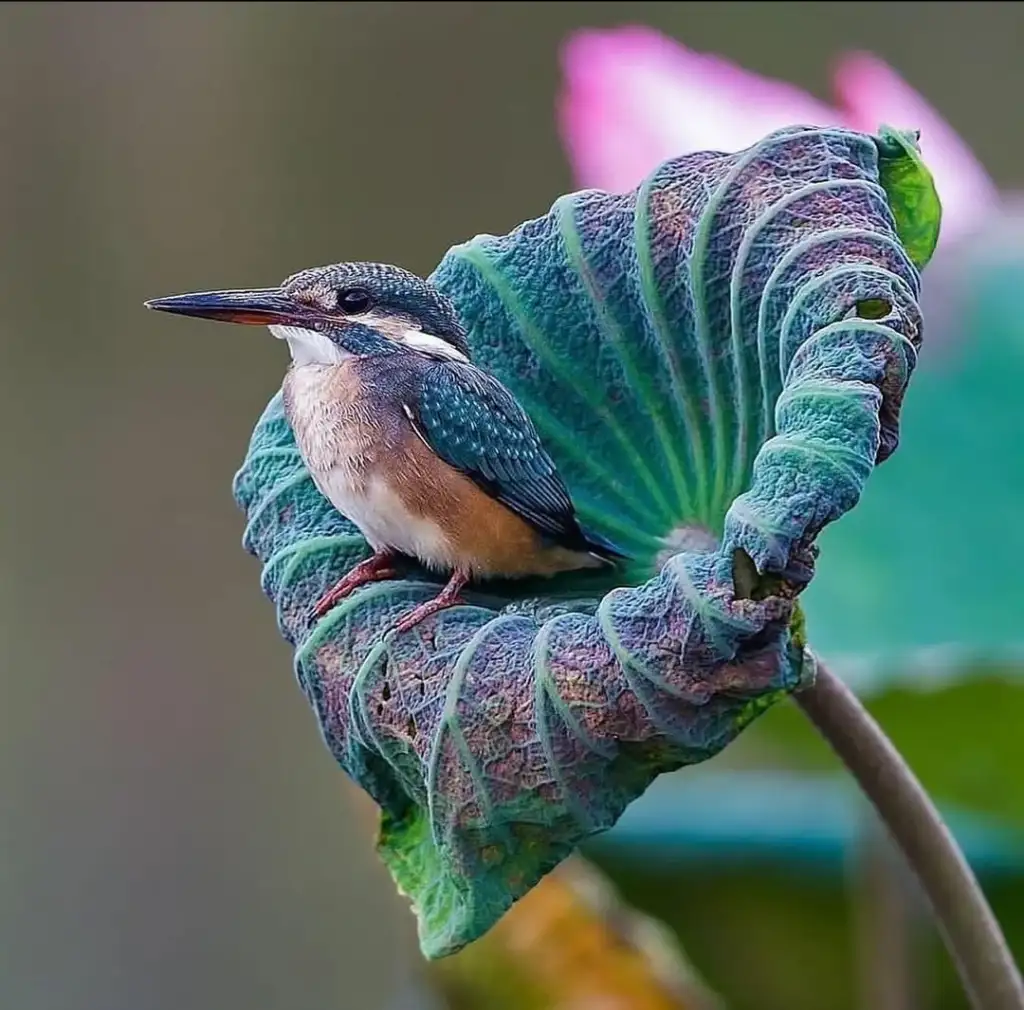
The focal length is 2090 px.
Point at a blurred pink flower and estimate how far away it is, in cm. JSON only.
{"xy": [733, 114], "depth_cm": 72.3}
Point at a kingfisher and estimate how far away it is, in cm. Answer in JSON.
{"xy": [408, 430], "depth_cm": 53.2}
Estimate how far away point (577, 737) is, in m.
0.47
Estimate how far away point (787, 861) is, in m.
0.98
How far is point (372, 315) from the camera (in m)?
0.54
